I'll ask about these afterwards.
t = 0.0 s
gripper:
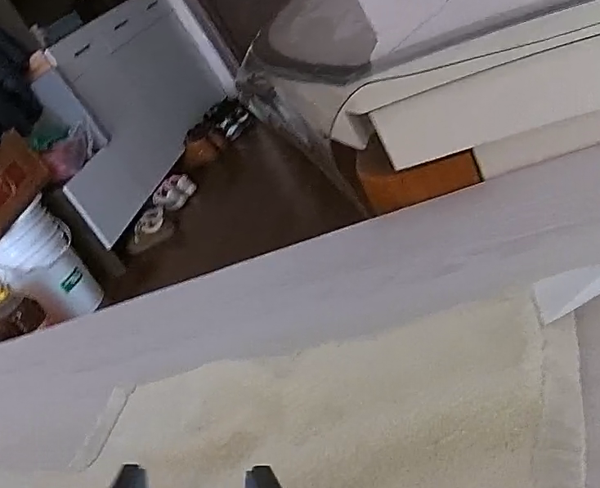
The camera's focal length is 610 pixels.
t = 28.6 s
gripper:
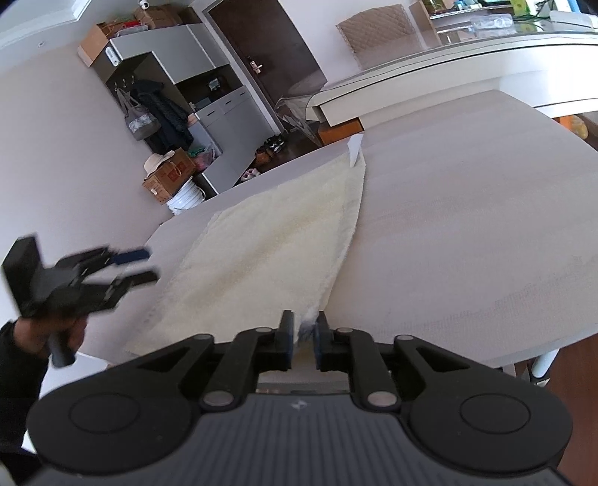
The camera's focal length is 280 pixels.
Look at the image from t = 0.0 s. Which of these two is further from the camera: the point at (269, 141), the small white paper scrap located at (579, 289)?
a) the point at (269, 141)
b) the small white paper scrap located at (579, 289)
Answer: a
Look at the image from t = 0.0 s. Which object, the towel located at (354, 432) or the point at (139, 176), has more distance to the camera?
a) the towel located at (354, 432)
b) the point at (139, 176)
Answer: b
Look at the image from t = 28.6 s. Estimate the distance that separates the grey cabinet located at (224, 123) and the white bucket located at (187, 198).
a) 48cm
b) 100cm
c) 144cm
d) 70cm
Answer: b
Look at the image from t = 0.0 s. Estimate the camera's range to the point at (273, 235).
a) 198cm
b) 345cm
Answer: a
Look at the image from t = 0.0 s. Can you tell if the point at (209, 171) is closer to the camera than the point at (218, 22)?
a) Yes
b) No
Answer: a
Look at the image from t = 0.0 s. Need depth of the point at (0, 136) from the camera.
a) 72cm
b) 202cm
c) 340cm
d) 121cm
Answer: b
